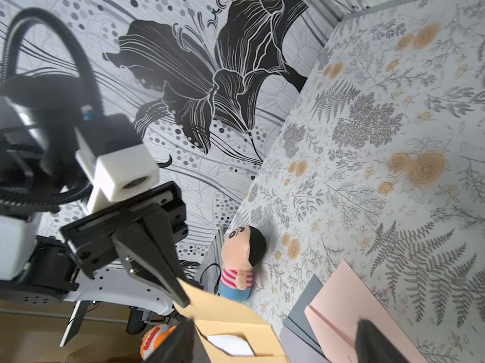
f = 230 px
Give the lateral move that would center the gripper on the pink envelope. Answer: Right 9.9 centimeters.
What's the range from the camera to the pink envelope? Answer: 32.9 centimeters.
